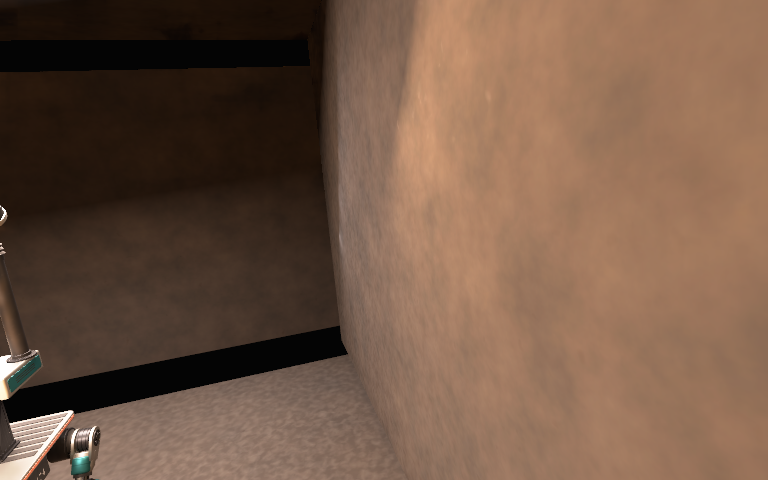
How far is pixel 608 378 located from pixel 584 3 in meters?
0.593

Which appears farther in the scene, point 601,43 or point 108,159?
point 108,159

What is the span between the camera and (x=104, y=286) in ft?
11.221

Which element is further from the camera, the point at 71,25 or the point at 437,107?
the point at 71,25

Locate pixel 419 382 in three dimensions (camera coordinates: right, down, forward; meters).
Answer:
(0.146, 0.585, 1.646)

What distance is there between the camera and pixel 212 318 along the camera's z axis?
3.722 m

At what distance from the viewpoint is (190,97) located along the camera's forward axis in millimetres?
3371

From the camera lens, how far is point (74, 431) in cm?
172.4

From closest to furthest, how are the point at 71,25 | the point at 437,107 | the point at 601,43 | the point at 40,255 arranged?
1. the point at 601,43
2. the point at 437,107
3. the point at 71,25
4. the point at 40,255

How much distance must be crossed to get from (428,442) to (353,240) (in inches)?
50.75

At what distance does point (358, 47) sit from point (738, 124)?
5.449 ft

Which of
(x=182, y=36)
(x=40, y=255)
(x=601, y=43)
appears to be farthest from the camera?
(x=40, y=255)

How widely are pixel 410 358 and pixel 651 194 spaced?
133.1cm

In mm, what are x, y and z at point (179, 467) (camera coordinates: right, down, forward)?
(-1172, 1304, 2298)

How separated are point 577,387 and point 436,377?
761 mm

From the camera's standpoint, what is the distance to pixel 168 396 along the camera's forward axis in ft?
10.012

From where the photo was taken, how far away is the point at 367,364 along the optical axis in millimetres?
2683

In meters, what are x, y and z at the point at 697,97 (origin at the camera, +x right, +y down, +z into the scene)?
(0.368, -0.167, 0.471)

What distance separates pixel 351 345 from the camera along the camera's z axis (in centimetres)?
322.8

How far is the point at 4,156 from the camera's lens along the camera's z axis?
10.089ft

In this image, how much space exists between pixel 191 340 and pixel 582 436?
369.7 centimetres

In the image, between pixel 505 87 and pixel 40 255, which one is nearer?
pixel 505 87

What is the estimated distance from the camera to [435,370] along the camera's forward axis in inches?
56.92
